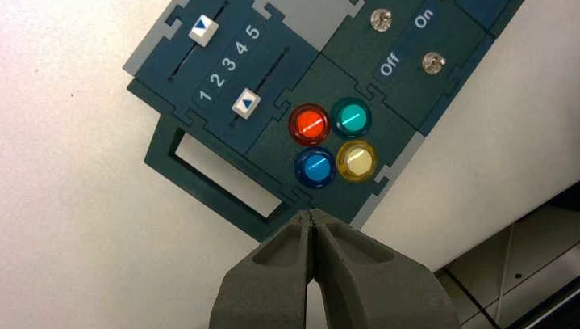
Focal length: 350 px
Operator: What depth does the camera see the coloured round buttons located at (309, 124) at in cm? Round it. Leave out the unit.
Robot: 26
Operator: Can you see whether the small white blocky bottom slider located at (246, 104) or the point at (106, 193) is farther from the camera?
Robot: point at (106, 193)
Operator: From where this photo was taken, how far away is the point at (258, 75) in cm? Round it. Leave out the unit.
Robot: 26
